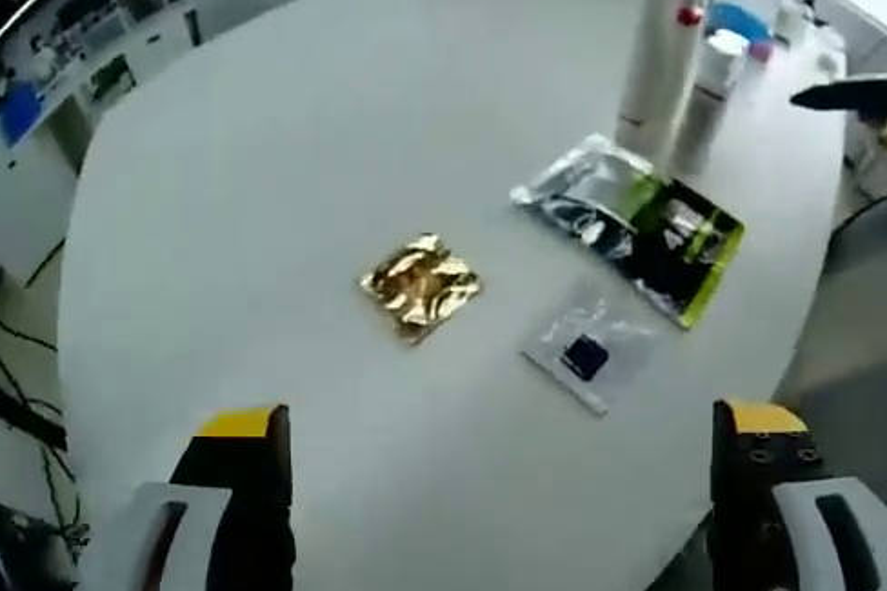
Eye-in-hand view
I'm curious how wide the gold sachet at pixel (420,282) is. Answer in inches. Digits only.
2.3
